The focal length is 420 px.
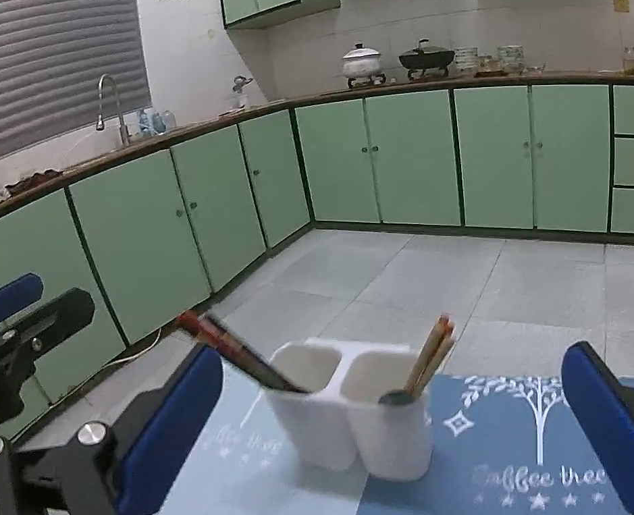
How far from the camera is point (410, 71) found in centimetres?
205.2

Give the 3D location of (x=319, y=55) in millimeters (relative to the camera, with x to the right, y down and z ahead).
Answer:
(-23, -1362, 2586)

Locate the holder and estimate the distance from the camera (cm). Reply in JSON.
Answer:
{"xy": [352, 416], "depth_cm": 33.4}

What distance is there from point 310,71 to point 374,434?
2.749m

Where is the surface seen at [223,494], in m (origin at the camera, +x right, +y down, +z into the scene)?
(-0.113, 0.256, 0.391)

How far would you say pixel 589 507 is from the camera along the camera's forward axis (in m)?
0.263

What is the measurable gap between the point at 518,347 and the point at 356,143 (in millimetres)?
1374

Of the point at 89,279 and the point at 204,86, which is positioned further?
the point at 204,86

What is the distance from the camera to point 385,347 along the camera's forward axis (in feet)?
1.240

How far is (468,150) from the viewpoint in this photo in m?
1.805

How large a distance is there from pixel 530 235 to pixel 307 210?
130.1cm

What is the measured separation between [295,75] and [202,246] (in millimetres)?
1583

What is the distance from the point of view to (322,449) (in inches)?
15.11

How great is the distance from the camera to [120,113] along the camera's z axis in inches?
72.40

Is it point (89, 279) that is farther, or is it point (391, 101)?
point (391, 101)

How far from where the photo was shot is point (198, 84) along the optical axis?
2.346 metres

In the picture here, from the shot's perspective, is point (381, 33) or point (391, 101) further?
point (381, 33)

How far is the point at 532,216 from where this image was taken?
176.1 cm
